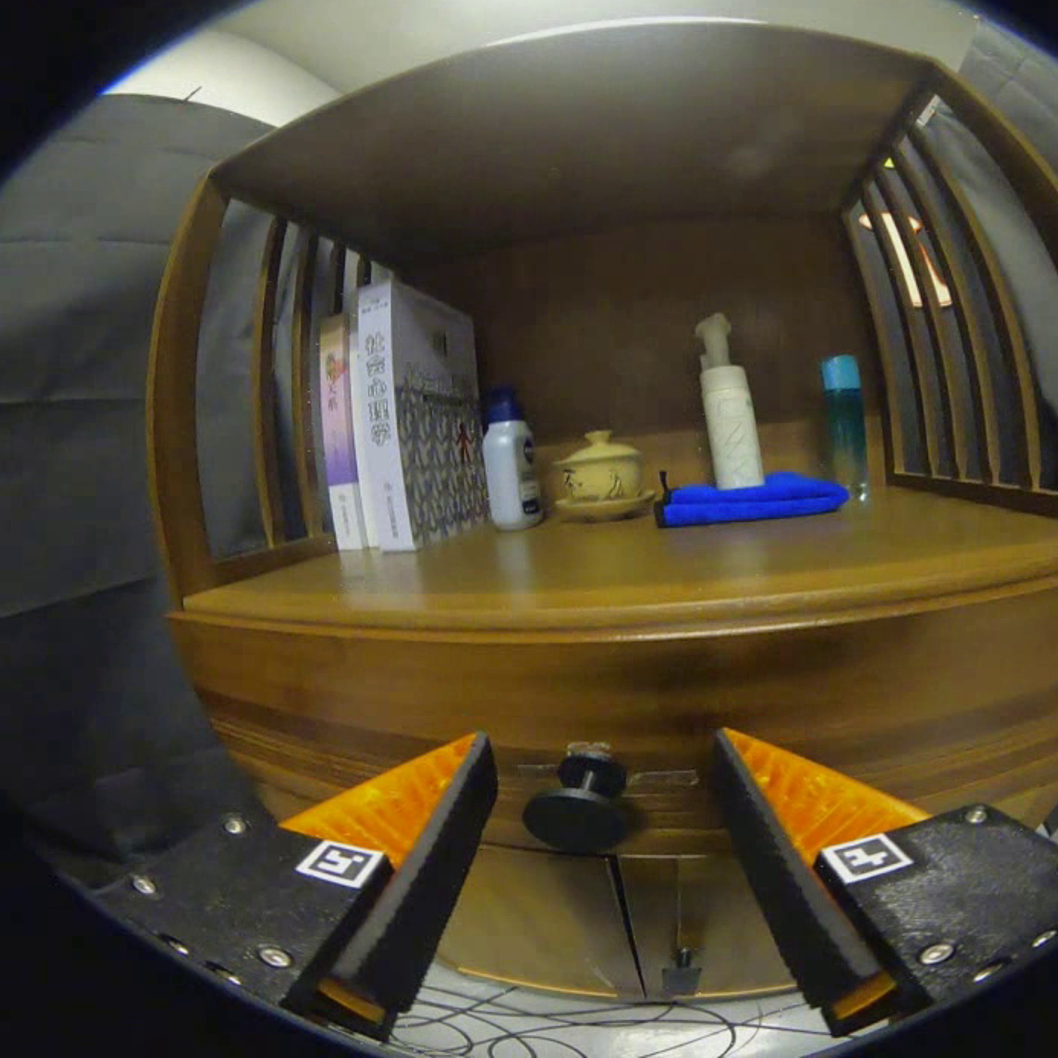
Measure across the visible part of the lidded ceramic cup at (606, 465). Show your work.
True span ≈ 6.7 cm
Opposite edges: (559, 465), (638, 465)
Span in pixels = 638 - 559 = 79 px
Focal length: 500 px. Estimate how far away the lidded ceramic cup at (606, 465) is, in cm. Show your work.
Depth = focal length · true span / span in pixels = 500 · 6.7 / 79 = 42.4 cm
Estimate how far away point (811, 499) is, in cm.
34.8
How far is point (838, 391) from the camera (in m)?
0.40
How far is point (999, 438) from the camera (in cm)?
26.6
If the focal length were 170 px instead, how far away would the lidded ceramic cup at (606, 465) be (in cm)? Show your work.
Depth = focal length · true span / span in pixels = 170 · 6.7 / 79 = 14.4 cm
